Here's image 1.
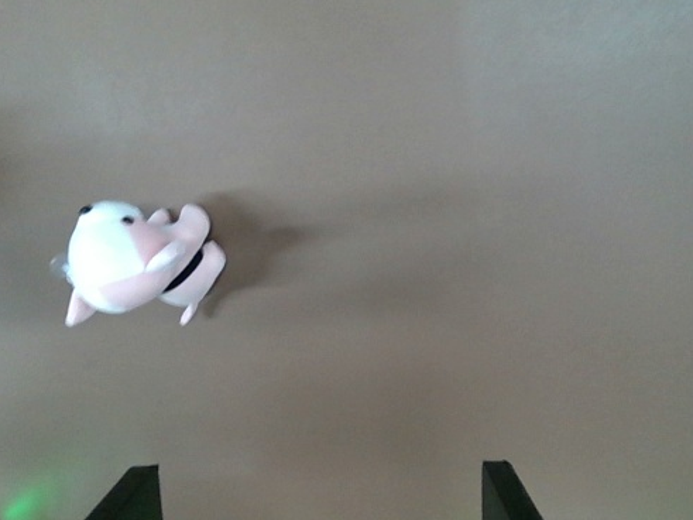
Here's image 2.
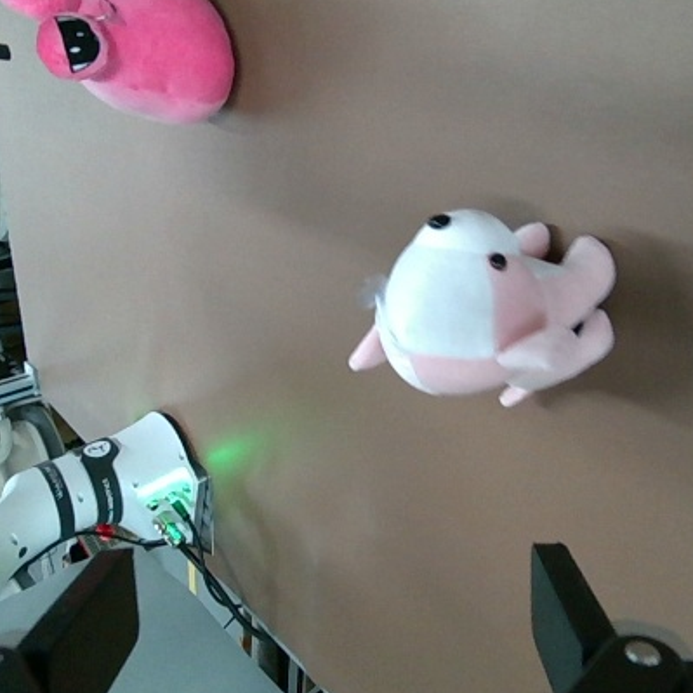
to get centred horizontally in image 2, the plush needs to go left.
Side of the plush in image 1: left.
